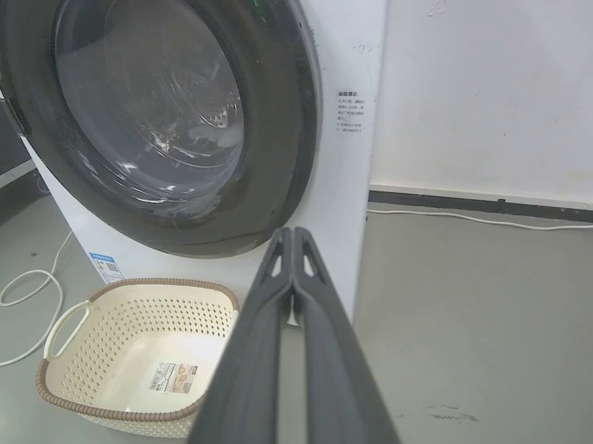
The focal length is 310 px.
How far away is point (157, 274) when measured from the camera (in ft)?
2.125

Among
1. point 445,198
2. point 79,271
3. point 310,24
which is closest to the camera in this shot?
point 310,24

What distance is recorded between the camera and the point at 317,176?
15.93 inches

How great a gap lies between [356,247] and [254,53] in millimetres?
295

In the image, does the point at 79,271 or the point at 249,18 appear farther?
the point at 79,271

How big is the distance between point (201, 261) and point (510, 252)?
31.11 inches

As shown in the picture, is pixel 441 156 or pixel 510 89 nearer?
pixel 510 89

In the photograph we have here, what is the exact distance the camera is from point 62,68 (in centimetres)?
41.8

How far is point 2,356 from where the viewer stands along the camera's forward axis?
62.6 cm

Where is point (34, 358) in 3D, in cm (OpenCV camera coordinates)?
(-57.2, 29.9, 61.8)

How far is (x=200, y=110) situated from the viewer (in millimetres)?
438

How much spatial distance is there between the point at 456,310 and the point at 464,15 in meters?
0.675

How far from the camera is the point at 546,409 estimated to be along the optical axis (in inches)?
20.28

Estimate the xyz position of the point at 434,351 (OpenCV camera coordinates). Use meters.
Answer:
(0.275, 0.259, 0.612)

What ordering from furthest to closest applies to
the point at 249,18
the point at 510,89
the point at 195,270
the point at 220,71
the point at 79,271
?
the point at 79,271, the point at 510,89, the point at 195,270, the point at 220,71, the point at 249,18

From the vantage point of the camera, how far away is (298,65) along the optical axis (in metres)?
0.281

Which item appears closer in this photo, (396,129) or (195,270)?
(195,270)

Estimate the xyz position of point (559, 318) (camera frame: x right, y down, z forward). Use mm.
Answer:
(566, 208, 652)

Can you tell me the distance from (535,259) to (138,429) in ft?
3.119

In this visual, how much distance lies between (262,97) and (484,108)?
719 millimetres

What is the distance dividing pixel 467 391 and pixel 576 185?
0.695 metres

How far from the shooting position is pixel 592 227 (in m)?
0.869

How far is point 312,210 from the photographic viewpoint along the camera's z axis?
44.1 centimetres
